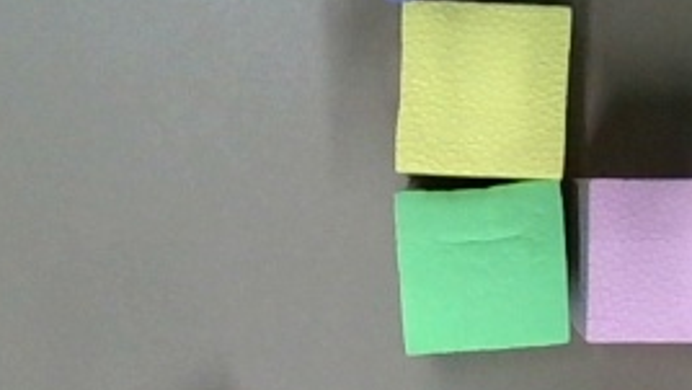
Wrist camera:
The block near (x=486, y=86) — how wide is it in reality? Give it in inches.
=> 2.3 inches
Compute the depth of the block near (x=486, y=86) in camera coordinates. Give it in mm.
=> 350 millimeters
